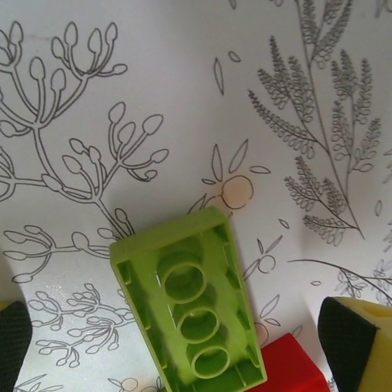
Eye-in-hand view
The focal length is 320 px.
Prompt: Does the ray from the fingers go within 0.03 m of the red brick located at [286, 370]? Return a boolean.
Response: False

